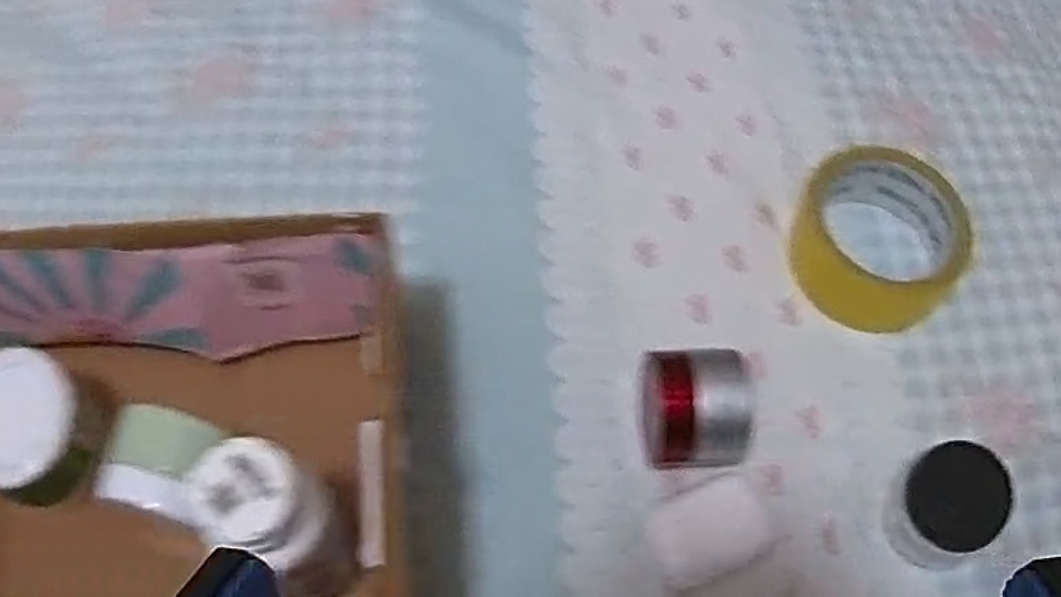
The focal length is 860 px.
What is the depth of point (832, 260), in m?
0.36
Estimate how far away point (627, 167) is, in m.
0.41
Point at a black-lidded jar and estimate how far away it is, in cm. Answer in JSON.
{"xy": [956, 499], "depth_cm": 31.1}
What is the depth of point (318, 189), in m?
0.39
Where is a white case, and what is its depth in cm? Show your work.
Position in the image: (711, 532)
Opposite edges: (654, 556), (764, 505)
Size in pixels = sqrt((764 - 654)**2 + (556 - 505)**2) = 121 px
Physical size ~ 4.9 cm
Distance = focal length * physical size / size in pixels = 860 * 4.9 / 121 = 34.8 cm
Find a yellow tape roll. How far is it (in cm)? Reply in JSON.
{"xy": [879, 240], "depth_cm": 40.7}
